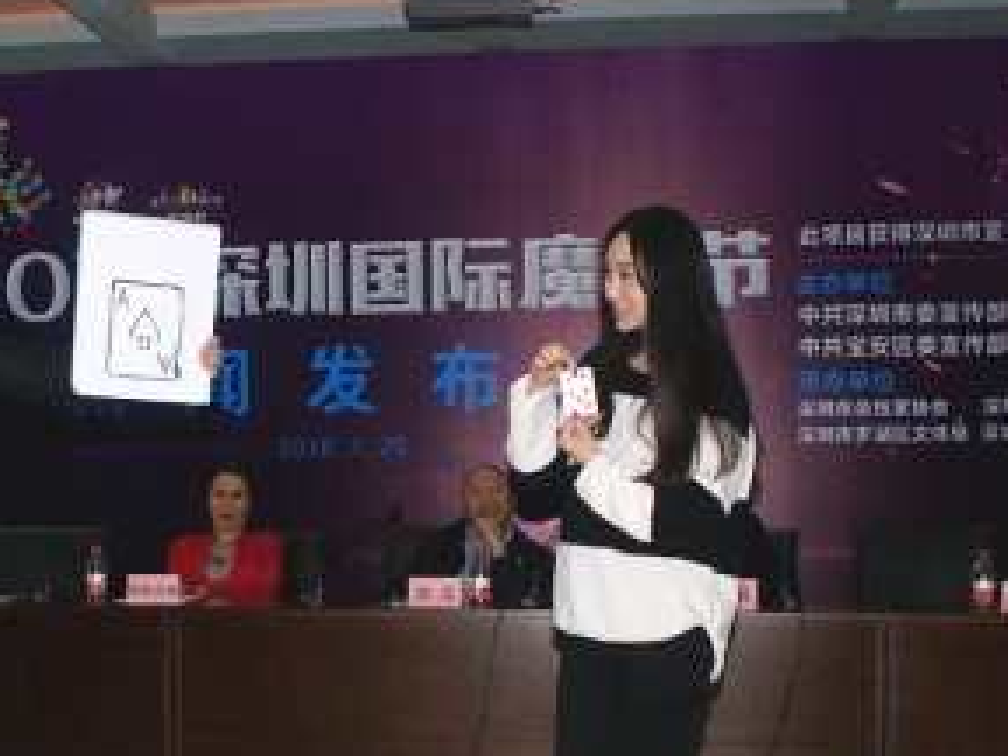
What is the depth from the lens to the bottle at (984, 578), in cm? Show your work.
Edge pixels: (984, 544), (984, 613)
Physical span across the line of sight ≈ 20.5 cm
Apparent span = 613 - 544 = 69 px
Focal length ≈ 1750 px
Depth = focal length × physical span / apparent span = 1750 × 20.5 / 69 = 519.9 cm
